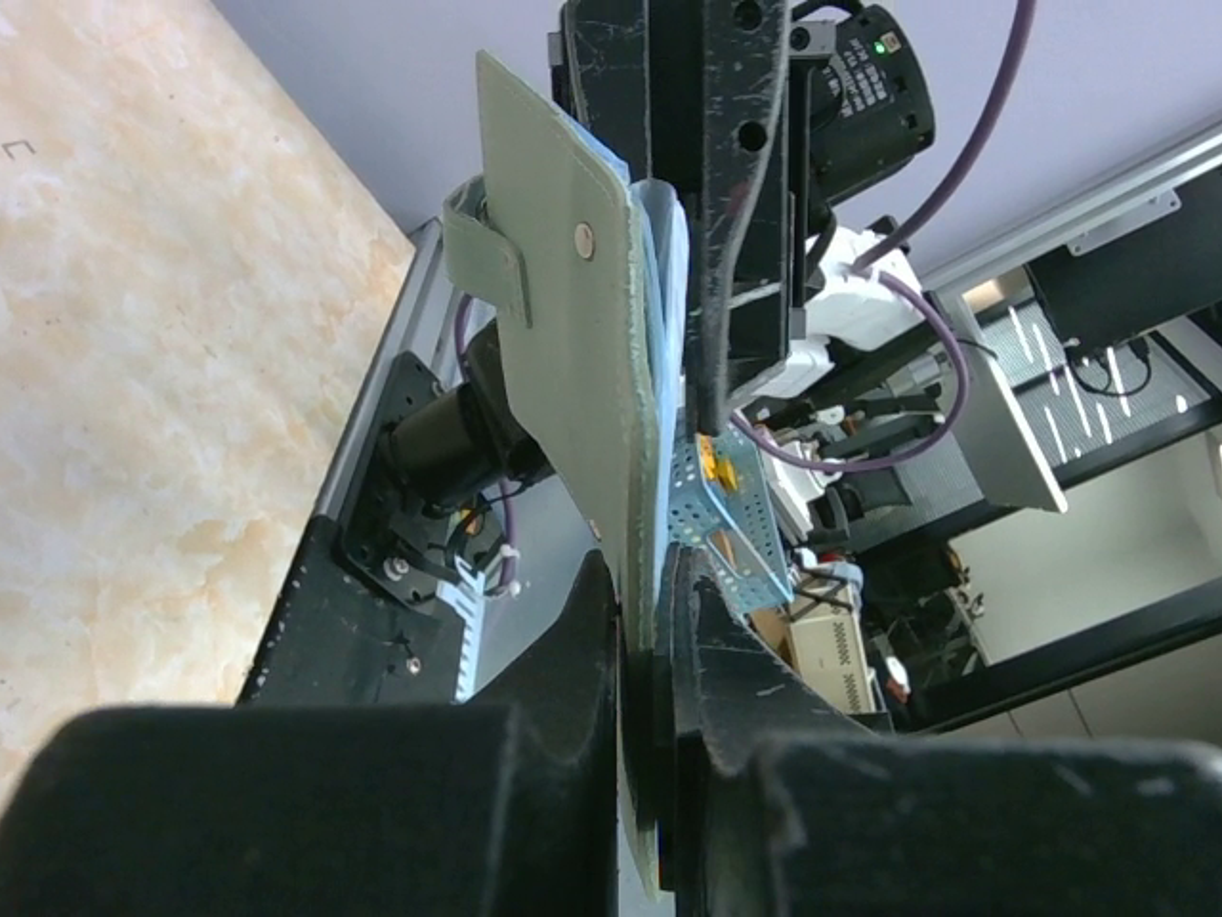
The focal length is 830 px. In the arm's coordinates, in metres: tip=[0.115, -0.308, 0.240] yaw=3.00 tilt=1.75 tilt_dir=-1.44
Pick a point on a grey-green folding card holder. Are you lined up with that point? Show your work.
Grey-green folding card holder: at (541, 220)
Spot straight below the gripper: left of the picture
Error right in the picture ≈ -0.060 m, ignoring height (the point only appears right of the landing spot because of the viewpoint)
Error up in the picture ≈ 0.008 m
Picture right, in the arm's axes = (cos(yaw), sin(yaw)) = (cos(3.00), sin(3.00)) = (-0.990, 0.141)
Picture up, in the arm's axes = (-sin(yaw), cos(yaw)) = (-0.141, -0.990)
Move = error right × picture right + error up × picture up = -0.060 × (-0.990, 0.141) + 0.008 × (-0.141, -0.990) = (0.058, -0.016) m
Goal = tip + move = (0.115, -0.308) + (0.058, -0.016) = (0.173, -0.324) m
Length of the move = √(0.058² + (-0.016)²) = 0.060 m
Lined up (within 0.02 m)? 0.060 ≥ 0.02, so no
